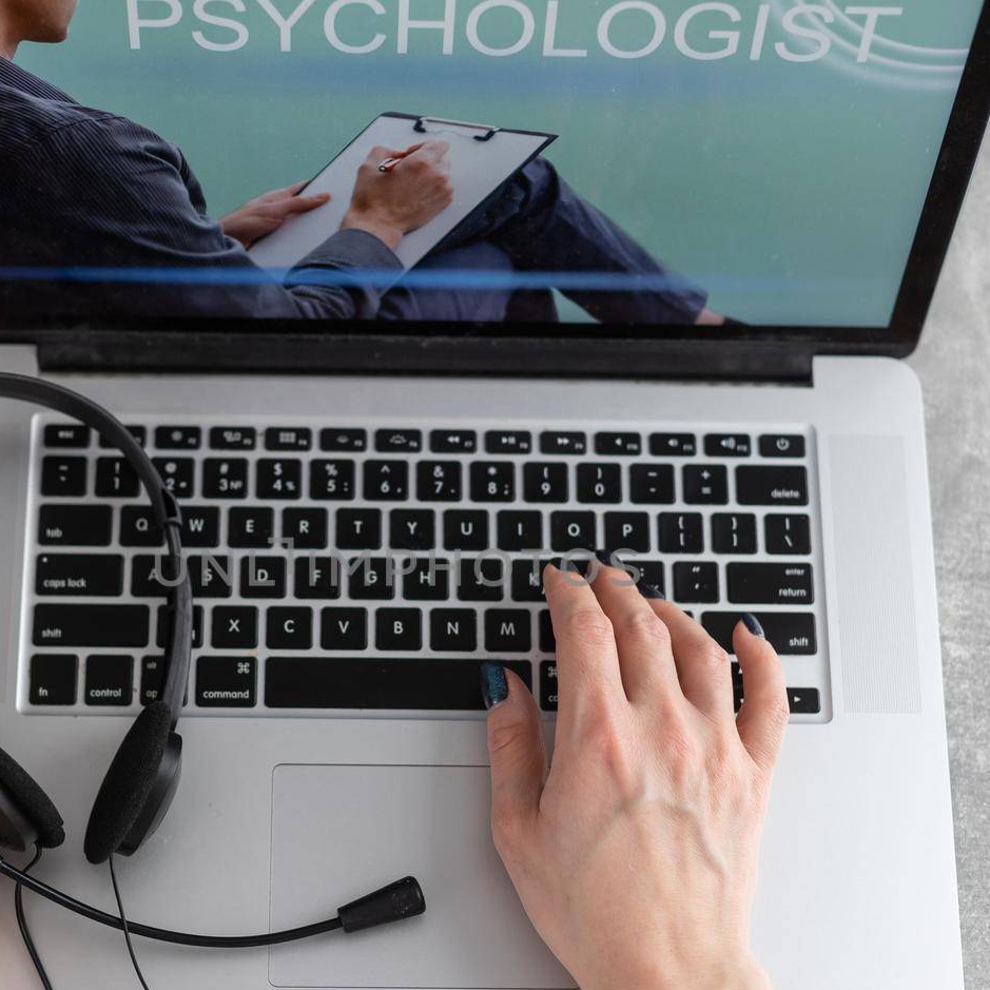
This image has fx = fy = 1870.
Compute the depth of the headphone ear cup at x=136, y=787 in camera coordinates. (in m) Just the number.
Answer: 0.59
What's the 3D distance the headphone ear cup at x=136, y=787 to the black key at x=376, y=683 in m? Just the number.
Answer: 0.09
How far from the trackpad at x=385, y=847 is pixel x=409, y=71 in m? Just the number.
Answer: 0.25
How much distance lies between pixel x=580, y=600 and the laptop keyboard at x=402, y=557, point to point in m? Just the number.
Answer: 0.07
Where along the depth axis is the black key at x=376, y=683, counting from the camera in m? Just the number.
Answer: 0.63
